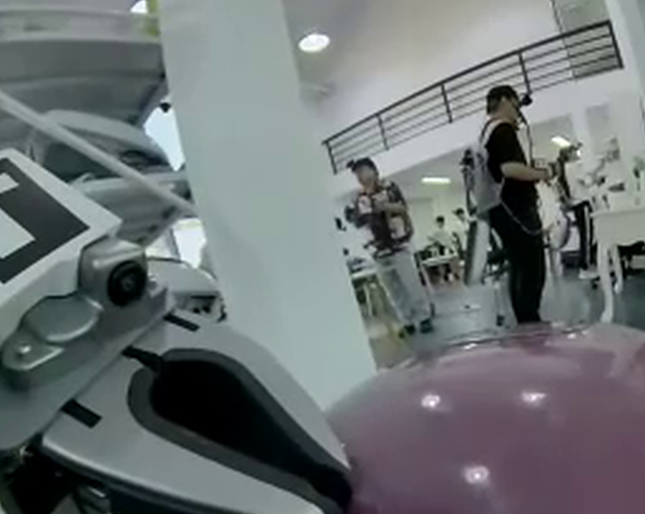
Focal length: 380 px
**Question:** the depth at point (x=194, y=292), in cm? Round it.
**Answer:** 108 cm

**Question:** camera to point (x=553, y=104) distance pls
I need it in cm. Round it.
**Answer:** 515 cm

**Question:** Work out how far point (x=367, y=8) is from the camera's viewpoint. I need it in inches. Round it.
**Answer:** 281 in

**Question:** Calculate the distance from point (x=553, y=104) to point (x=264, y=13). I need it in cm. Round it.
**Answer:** 578 cm

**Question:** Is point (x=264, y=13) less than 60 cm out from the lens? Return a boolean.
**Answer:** false

